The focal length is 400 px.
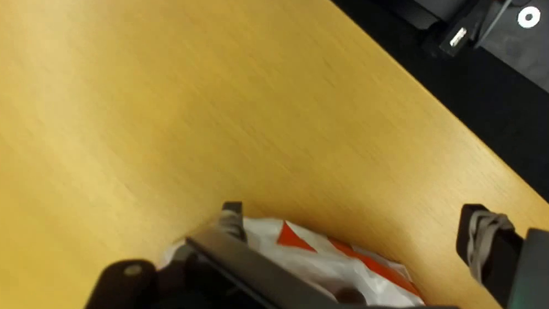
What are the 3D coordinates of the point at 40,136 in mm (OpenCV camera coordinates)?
(-262, -20, 455)

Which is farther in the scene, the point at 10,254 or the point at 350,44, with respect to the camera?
the point at 10,254

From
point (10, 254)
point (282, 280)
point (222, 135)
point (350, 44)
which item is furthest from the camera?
point (10, 254)

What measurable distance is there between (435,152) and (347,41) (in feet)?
0.432

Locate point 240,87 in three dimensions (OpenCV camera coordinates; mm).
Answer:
(-34, -65, 394)

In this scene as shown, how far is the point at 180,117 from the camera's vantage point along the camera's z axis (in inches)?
16.35

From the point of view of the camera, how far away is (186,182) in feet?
1.428

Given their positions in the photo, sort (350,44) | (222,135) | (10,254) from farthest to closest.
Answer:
(10,254) → (222,135) → (350,44)

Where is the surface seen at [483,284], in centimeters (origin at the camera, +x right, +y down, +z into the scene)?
(7.5, 4.7, 14.4)

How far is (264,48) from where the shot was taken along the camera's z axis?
14.92 inches

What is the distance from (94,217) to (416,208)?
1.178ft

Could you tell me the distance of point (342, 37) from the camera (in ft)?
1.192

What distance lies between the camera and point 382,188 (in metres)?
0.395

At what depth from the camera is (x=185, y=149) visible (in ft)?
1.394

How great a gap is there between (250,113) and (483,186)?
231 millimetres

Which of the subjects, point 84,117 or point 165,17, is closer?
point 165,17

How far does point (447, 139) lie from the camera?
0.370 m

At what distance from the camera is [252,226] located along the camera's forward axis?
15.73 inches

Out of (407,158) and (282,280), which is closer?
(282,280)

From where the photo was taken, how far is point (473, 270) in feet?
0.496

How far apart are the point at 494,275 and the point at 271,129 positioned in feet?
0.925

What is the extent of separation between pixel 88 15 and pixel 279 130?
220mm

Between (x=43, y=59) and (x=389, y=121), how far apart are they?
36.0cm
